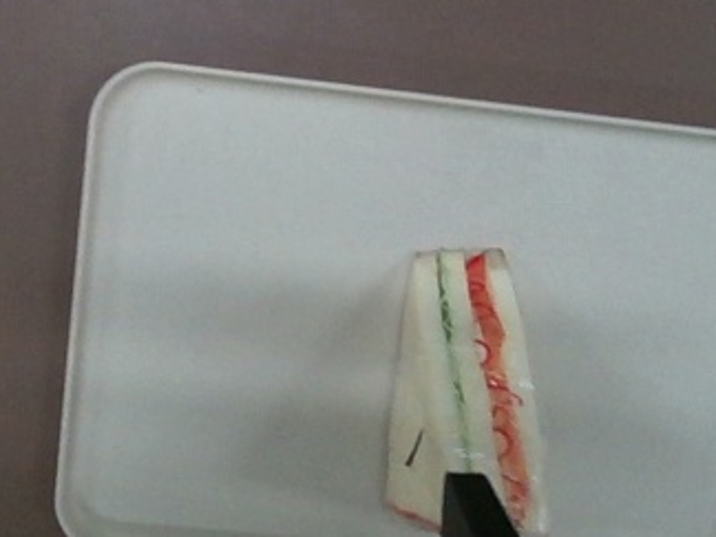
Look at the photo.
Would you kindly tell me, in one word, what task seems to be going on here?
Grasping
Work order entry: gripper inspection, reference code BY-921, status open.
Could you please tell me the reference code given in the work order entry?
The reference code is BY-921.
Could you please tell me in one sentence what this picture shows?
A wrapped sandwich with green and red fillings lies on a pale tray on a brownish surface, with a dark gripper tip at the bottom edge.
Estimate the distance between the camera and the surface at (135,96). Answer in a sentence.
I'd say 41.9 cm.
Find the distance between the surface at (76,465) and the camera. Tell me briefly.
Approximately 45.0 cm.
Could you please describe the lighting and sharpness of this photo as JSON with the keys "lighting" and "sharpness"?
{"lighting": "dim", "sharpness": "slightly soft"}
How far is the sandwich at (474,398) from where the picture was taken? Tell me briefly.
Roughly 40.4 cm.
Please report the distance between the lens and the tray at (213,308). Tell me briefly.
Roughly 44.5 cm from the viewpoint.
